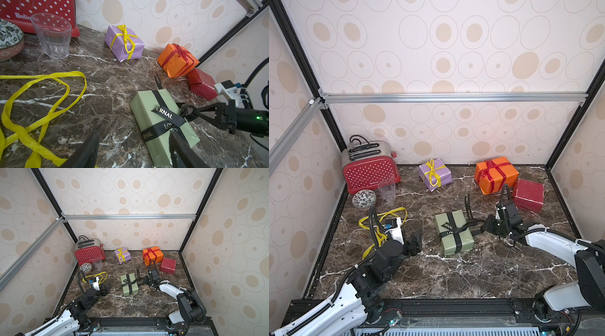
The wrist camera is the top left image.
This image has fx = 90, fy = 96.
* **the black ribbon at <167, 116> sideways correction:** right 0.090 m
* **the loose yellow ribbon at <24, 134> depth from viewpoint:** 0.164 m
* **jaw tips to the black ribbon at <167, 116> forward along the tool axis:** 0.124 m
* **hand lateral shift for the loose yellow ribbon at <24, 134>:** left 0.190 m
